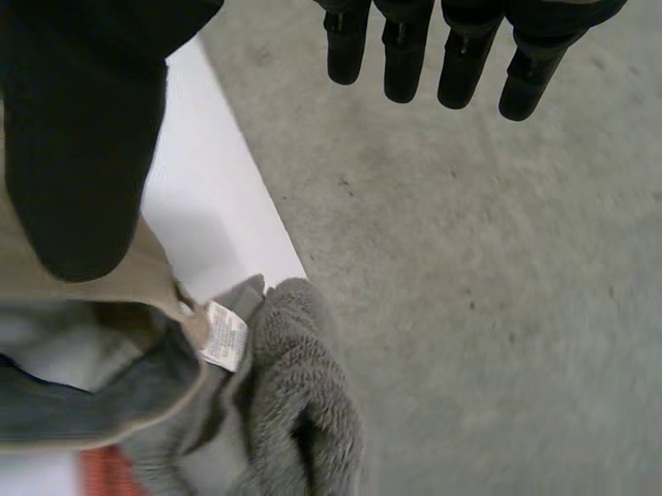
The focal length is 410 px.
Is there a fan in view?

No

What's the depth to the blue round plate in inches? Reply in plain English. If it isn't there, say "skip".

skip

Which would the camera see as farther away: pixel (533, 476) or pixel (629, 246)? Reply in plain English.

That would be pixel (533, 476).

What distance separates the white label seen at (222, 335) from pixel (196, 132) in inches? Reply in plain English. If it isn't there, say "skip".

My estimate is 11.1 in.

How much farther off is pixel (485, 161) than pixel (213, 234) in inches? Reply in plain English.

Pixel (485, 161) is 5.2 in farther back.

